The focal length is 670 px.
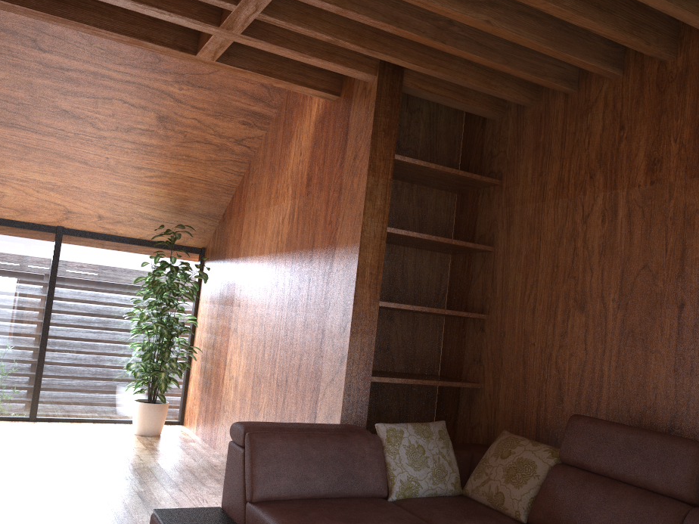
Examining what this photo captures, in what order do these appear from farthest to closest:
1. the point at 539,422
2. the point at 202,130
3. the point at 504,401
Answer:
the point at 202,130 > the point at 504,401 > the point at 539,422

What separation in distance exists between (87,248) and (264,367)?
2228 millimetres

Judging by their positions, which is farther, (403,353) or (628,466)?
(403,353)

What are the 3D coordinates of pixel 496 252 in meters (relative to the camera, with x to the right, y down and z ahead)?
(0.81, -0.05, 3.69)

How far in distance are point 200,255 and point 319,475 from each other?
3.61 metres

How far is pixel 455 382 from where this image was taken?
356cm

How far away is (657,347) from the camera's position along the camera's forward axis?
8.80 ft

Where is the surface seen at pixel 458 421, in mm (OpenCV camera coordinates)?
(621, 906, 3777)

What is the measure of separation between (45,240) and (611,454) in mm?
4610

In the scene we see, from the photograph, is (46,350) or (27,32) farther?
(46,350)

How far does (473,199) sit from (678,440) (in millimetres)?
1956

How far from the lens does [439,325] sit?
4023 millimetres

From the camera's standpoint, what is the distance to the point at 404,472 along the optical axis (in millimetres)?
2898

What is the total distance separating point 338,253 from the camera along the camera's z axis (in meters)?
3.53

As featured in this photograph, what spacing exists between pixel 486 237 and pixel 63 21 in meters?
2.40

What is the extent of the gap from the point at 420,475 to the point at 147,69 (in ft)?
9.93

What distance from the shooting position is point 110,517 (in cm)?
320

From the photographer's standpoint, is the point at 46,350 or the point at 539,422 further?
the point at 46,350

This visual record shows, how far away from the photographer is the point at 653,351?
8.85ft

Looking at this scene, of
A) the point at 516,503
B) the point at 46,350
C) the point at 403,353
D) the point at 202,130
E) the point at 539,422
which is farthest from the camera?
the point at 46,350

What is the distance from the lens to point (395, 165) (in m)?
3.57

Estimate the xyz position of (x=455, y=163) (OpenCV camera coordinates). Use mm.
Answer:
(649, -604, 4113)

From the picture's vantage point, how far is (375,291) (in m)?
3.36
